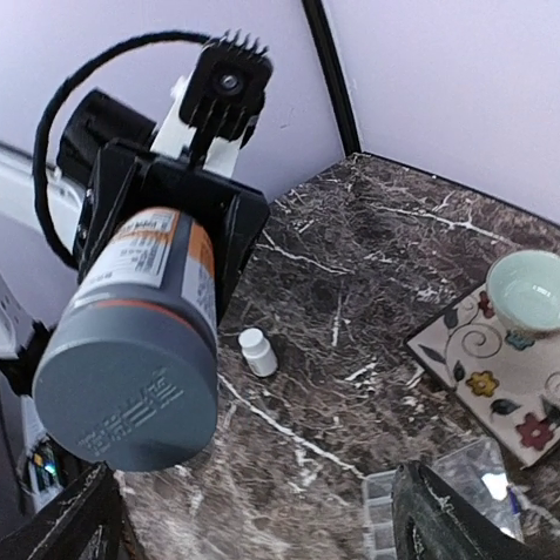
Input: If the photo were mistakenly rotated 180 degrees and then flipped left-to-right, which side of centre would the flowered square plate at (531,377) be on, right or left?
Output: right
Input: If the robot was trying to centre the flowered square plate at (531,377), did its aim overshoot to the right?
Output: no
